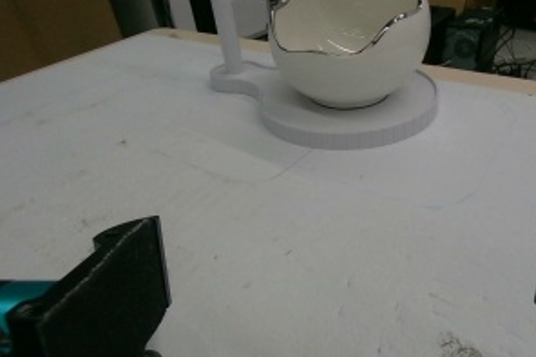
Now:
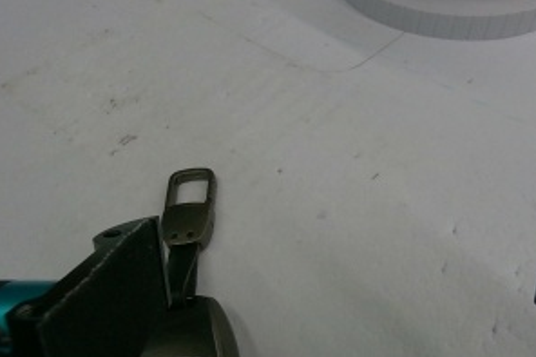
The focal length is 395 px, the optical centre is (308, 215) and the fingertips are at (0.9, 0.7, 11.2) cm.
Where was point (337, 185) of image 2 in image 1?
[259, 262]
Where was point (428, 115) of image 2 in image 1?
[329, 204]
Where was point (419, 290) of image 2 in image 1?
[321, 330]
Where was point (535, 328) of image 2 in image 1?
[409, 345]
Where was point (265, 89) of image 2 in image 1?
[205, 200]
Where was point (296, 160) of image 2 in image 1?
[228, 248]
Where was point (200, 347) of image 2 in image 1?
out of view
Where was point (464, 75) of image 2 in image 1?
[357, 173]
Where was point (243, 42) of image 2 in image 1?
[189, 168]
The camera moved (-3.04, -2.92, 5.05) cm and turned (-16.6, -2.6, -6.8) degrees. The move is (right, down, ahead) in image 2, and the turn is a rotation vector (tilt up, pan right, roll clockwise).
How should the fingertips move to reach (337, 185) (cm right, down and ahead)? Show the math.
Match in image 1: (259, 262)
Lens distortion: small
Corrected for the turn = (259, 262) rotated by (16.6, 2.6, 6.8) degrees = (278, 142)
Parallax in x = 278 − 337 = -59 px
Pixels from centre = 278 − 308 = -30 px
Depth = (focal length × move right − pixels from centre × move ahead) / parallax = (395 × (-3.04) − (-30) × 5.05) / (-59) = (-1200.8 − (-151.5)) / (-59) = -1049.3 / (-59) = 17.8 cm
Right of the camera = (x − centre x) × depth / focal length = (337 − 308) × 17.8 / 395 = 1.3 cm
Down from the camera = (y − centre y) × depth / focal length = (185 − 215) × 17.8 / 395 = -1.4 cm
From the fingertips = (right, down, depth) − fingertips = (1.3, -1.4, 17.8) − (0.9, 0.7, 11.2) = (0.4, -2.1, 6.6) cm
Between the fingers? no
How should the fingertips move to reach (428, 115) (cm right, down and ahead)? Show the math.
Match in image 1: (329, 204)
Lens distortion: small
Corrected for the turn = (329, 204) rotated by (16.6, 2.6, 6.8) degrees = (357, 89)
Parallax in x = 357 − 428 = -71 px
Pixels from centre = 357 − 308 = 49 px
Depth = (focal length × move right − pixels from centre × move ahead) / parallax = (395 × (-3.04) − 49 × 5.05) / (-71) = (-1200.8 − 247.45) / (-71) = -1448.25 / (-71) = 20.4 cm
Right of the camera = (x − centre x) × depth / focal length = (428 − 308) × 20.4 / 395 = 6.2 cm
Down from the camera = (y − centre y) × depth / focal length = (115 − 215) × 20.4 / 395 = -5.2 cm
From the fingertips = (right, down, depth) − fingertips = (6.2, -5.2, 20.4) − (0.9, 0.7, 11.2) = (5.3, -5.9, 9.2) cm
Between the fingers? no
